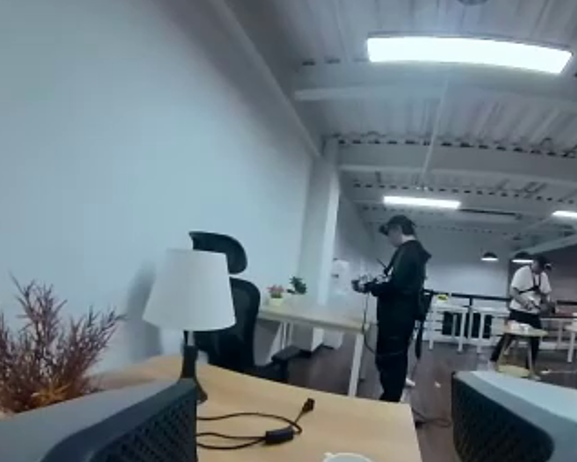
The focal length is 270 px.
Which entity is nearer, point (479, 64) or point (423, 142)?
point (479, 64)

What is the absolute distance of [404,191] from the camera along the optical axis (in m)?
4.582

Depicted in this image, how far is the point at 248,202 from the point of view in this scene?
2101 millimetres

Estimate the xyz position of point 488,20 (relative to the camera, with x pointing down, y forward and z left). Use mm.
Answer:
(-1451, 1298, -1306)

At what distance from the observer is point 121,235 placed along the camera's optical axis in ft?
3.721

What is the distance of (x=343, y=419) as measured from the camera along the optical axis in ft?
1.838

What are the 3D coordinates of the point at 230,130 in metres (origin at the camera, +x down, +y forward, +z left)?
(-0.669, 1.768, 0.394)

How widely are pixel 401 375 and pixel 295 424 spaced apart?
5.349 feet

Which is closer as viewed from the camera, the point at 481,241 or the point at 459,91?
the point at 459,91

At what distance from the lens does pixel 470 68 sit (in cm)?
169.3

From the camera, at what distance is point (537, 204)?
3.562 meters

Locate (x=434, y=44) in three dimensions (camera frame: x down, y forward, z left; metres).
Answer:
(-0.982, 1.145, -0.729)

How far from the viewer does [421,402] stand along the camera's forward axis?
6.706 ft

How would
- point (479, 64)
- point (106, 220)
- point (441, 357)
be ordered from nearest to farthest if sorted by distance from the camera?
point (106, 220)
point (479, 64)
point (441, 357)

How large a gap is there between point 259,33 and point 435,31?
125.8 centimetres

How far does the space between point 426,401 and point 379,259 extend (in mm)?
3193

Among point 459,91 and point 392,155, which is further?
point 392,155

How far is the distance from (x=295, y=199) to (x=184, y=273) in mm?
2458

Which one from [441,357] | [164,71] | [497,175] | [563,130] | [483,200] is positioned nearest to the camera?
[164,71]

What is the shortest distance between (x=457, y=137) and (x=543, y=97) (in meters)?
1.368

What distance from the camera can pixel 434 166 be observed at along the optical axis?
3131 mm

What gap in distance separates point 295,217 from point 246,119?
52.66 inches

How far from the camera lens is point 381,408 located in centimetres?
61.6
